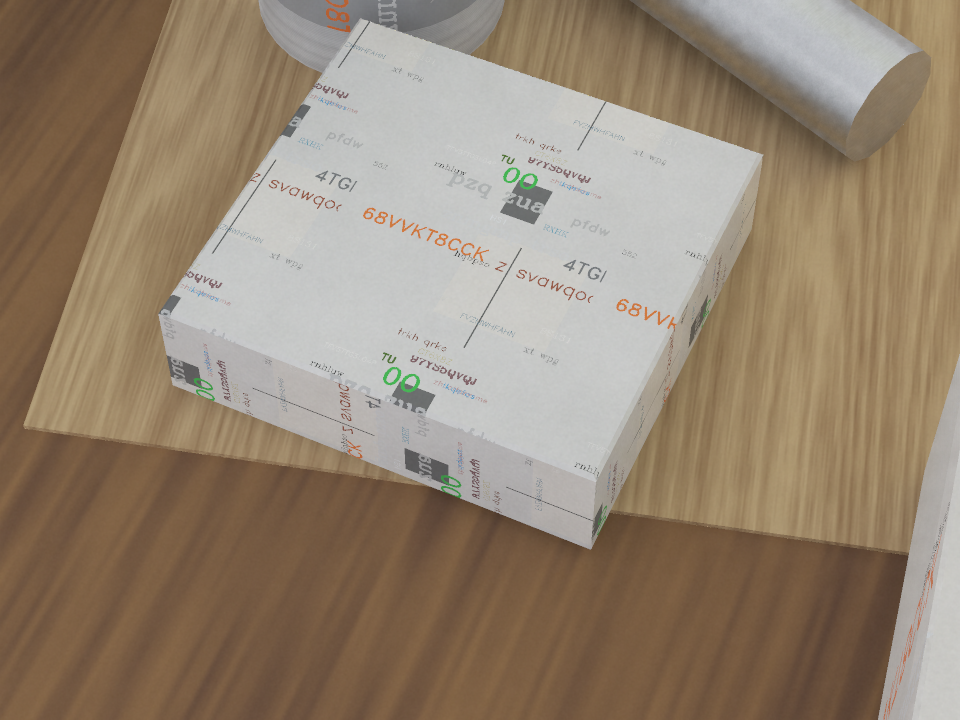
The direct distance between the box at (465, 278) and point (372, 377) works out to 1.1 in.
Between point (348, 195) and point (86, 351), the distance is 2.4 in.
Measured from the camera, the box at (465, 278) is 16.3 in away.
The camera sees point (458, 605) at a depth of 15.8 in.
The estimated depth of point (86, 351) from the camera is 17.1 in.
